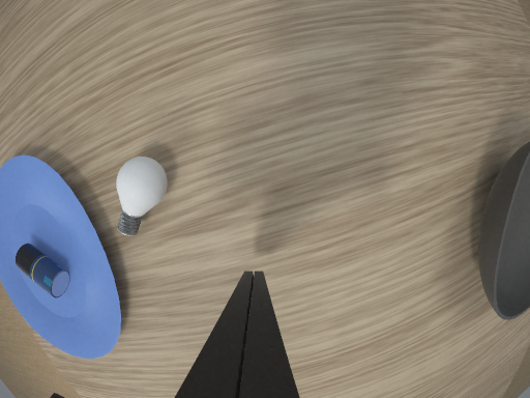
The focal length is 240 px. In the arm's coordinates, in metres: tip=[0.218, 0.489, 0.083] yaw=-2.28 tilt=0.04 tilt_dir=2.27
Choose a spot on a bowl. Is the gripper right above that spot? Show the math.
Bowl: pixel (514, 238)
Where the gripper would land: (255, 260)
Gap right in the picture ≈ 0.252 m
Gap up in the picture ≈ -0.003 m
Picture right, in the arm's axes = (cos(yaw), sin(yaw)) = (cos(-2.28), sin(-2.28)) = (-0.651, -0.759)
Picture up, in the arm's axes = (-sin(yaw), cos(yaw)) = (0.759, -0.651)
Move = gap right * picture right + gap up * picture up = 0.252 * (-0.651, -0.759) + (-0.003) * (0.759, -0.651) = (-0.166, -0.189) m
New position = tip + move = (0.218, 0.489) + (-0.166, -0.189) = (0.052, 0.300) m
Length of the move = sqrt((-0.166)^2 + (-0.189)^2) = 0.252 m
Lined up (within 0.02 m)? 0.252 >= 0.02, so no
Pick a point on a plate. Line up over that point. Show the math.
Plate: pixel (68, 244)
Where the gripper would land: (255, 260)
Gap right in the picture ≈ -0.148 m
Gap up in the picture ≈ 0.006 m
Picture right, in the arm's axes = (cos(yaw), sin(yaw)) = (cos(-2.28), sin(-2.28)) = (-0.651, -0.759)
Picture up, in the arm's axes = (-sin(yaw), cos(yaw)) = (0.759, -0.651)
Move = gap right * picture right + gap up * picture up = -0.148 * (-0.651, -0.759) + 0.006 * (0.759, -0.651) = (0.101, 0.108) m
New position = tip + move = (0.218, 0.489) + (0.101, 0.108) = (0.319, 0.597) m
Length of the move = sqrt(0.101^2 + 0.108^2) = 0.148 m
Lined up to begin with (within 0.02 m)? 0.148 >= 0.02, so no
